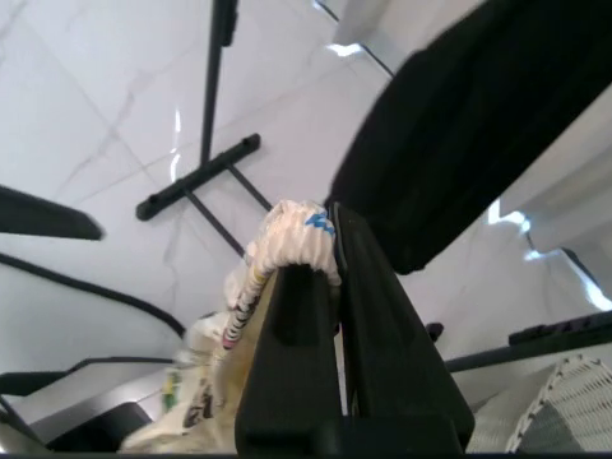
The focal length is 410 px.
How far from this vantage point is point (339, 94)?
1380mm

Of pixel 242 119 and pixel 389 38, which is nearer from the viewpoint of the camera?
pixel 242 119

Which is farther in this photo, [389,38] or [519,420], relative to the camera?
[389,38]

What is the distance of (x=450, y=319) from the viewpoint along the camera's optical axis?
114.9 cm

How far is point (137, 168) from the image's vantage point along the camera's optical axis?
1078 millimetres

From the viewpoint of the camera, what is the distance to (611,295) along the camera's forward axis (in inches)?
51.36

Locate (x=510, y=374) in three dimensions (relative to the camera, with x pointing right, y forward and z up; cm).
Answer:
(55.5, 113.6, -39.4)

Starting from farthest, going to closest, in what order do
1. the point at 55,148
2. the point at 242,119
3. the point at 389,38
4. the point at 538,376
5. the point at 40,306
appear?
the point at 389,38, the point at 242,119, the point at 55,148, the point at 40,306, the point at 538,376

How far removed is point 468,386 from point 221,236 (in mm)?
757

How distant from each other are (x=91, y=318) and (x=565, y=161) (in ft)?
4.218

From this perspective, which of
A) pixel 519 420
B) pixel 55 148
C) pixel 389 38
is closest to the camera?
pixel 519 420

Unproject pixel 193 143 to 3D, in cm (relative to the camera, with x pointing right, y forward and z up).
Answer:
(-32.1, 115.7, 24.3)

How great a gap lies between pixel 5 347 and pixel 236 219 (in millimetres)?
582

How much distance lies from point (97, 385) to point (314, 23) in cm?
134.7

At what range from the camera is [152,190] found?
106.6 centimetres

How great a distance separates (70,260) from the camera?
3.080ft

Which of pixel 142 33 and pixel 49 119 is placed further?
pixel 142 33

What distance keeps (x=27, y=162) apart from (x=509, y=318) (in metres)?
1.366

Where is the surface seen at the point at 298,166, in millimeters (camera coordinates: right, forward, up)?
(-23, 1224, 186)

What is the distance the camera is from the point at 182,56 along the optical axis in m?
1.272

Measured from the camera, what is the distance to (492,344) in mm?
1156

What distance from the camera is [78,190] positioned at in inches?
39.76

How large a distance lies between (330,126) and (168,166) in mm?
520
